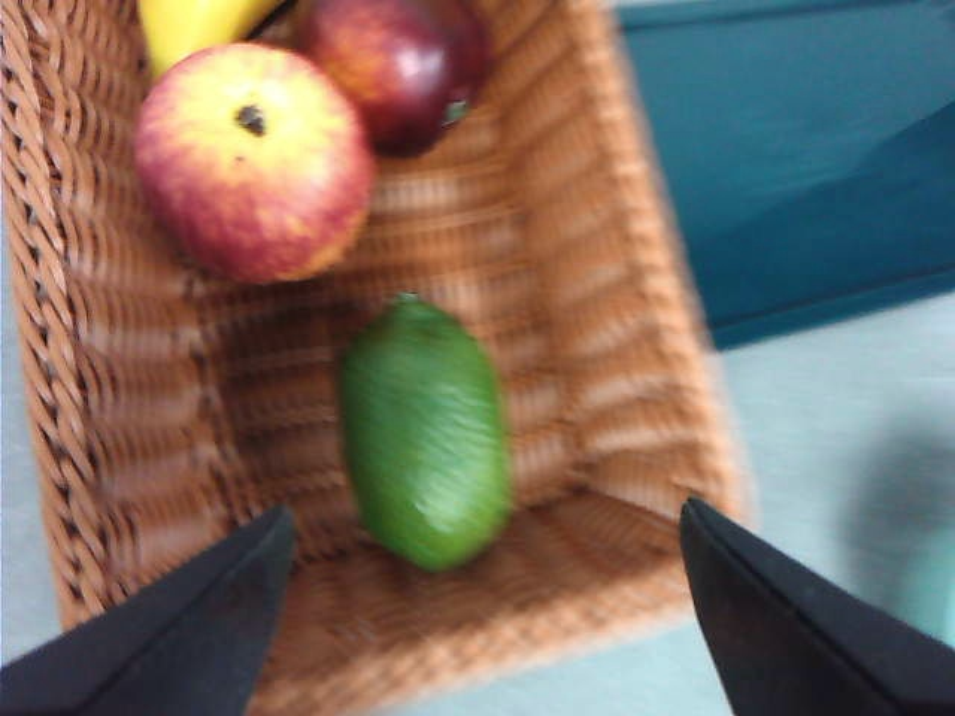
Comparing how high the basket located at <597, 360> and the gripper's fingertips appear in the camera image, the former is higher.
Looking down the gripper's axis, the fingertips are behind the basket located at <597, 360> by 0.129 m.
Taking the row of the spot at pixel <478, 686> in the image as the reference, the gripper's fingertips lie above it.
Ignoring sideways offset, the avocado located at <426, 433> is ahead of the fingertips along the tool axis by 0.075 m.
